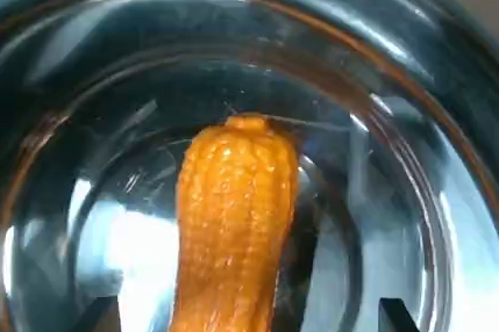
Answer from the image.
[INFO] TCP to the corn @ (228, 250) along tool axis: 19 mm
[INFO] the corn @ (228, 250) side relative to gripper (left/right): left
